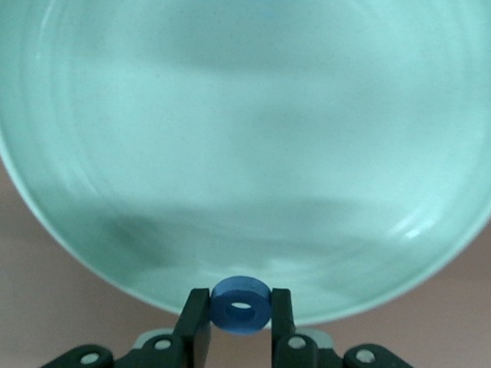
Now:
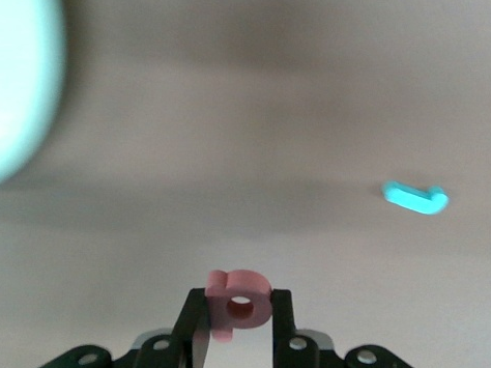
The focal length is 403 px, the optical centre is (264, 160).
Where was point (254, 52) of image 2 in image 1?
out of view
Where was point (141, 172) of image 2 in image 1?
[469, 282]
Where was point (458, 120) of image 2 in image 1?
out of view
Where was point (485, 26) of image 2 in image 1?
out of view
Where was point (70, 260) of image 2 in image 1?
hidden
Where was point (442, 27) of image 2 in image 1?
out of view
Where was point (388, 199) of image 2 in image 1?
out of view
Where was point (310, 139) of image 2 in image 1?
out of view
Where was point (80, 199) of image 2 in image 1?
[396, 304]
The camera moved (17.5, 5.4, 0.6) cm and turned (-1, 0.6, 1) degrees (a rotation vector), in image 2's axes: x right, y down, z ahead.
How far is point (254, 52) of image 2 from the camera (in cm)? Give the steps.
Match in image 1: out of view, so can't triangulate
Depth by eye ~ 18.2 cm
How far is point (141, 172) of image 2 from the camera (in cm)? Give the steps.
Match in image 1: (469, 282)
Lens distortion: small
With the camera's turn undone = (469, 282) rotated by (1, -0.6, -1) degrees = (465, 270)
Parallax in x = 465 - 141 = 324 px
Pixels from centre = 465 - 264 = 201 px
Depth = (focal length * move right - pixels from centre * move ahead) / parallax = (403 * 17.5 - 201 * 0.6) / 324 = (7052.5 - 120.6) / 324 = 6931.9 / 324 = 21.4 cm
